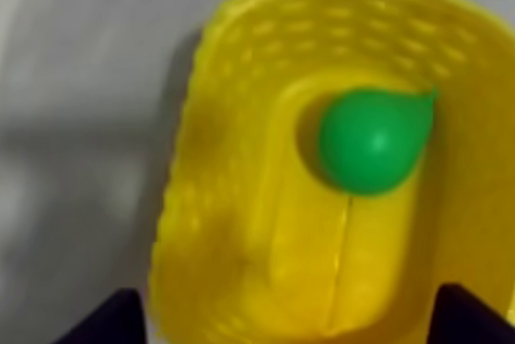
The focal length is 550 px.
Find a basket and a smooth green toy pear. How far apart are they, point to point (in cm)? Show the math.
Basket: at (302, 268), depth ≈ 37.8 cm
Smooth green toy pear: at (378, 122), depth ≈ 34.3 cm
Offset in the image plane ≈ 10.8 cm
Depth offset = 37.8 - 34.3 = 3.5 cm
Total distance = √(offset in the image plane² + depth offset²) = √(10.8² + 3.5²) = 11.4 cm
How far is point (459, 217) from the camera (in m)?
0.347
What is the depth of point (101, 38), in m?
0.421
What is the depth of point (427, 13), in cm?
30.6
